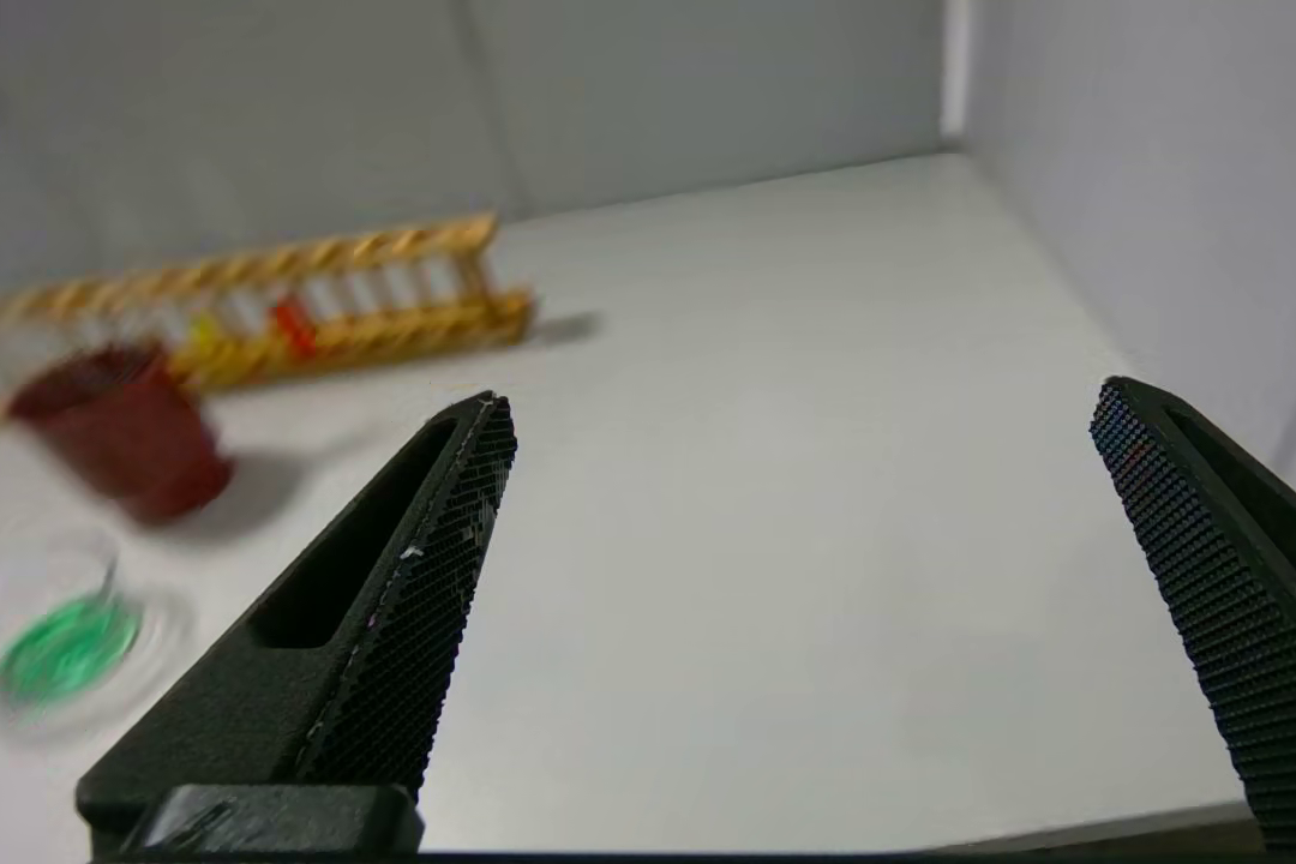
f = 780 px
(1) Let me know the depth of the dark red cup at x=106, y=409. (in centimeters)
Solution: around 41.4 cm
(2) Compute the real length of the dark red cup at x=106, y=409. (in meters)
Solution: around 0.108 m
